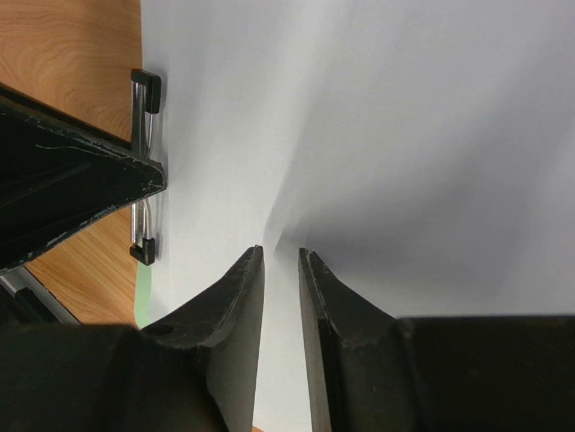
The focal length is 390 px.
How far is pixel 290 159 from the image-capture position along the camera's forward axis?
0.150 meters

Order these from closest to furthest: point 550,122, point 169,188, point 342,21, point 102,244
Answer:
point 550,122
point 342,21
point 169,188
point 102,244

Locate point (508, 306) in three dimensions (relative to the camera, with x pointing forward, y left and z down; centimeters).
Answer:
(12.2, -7.0, 2.9)

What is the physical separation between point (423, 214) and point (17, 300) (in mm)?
362

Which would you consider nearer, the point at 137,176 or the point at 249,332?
the point at 249,332

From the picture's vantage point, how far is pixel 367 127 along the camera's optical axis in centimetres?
13.0

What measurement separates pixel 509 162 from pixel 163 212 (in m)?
0.153

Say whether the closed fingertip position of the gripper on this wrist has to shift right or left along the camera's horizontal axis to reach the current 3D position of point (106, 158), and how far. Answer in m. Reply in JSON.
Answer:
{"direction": "left", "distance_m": 0.071}

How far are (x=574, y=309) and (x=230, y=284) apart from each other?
0.328 feet

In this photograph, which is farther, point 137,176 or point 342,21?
point 137,176

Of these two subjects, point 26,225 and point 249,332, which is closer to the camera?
point 249,332

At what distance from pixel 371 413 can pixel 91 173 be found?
0.470ft

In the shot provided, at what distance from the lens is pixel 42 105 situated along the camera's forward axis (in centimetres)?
15.9

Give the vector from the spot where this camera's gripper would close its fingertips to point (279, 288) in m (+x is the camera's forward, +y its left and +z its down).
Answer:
(0.019, 0.001, 0.015)

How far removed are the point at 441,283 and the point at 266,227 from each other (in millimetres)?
72

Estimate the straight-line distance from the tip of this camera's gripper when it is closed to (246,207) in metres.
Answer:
0.031

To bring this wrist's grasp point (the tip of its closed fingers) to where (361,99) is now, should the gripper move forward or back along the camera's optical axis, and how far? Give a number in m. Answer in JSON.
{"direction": "back", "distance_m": 0.020}

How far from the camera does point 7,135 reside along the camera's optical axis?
12.8 centimetres

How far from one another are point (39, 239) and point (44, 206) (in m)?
0.013

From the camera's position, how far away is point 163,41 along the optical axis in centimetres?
17.1

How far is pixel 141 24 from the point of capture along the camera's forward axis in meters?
0.176

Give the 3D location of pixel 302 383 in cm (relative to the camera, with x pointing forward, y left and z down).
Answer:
(17.6, -0.7, 7.6)

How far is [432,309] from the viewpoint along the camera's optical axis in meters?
0.135

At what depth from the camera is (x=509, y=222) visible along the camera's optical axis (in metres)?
0.116

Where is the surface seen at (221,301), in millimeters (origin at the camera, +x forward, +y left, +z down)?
(94, 16, 21)

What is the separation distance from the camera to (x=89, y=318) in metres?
0.283

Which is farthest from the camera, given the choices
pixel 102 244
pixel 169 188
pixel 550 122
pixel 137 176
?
pixel 102 244
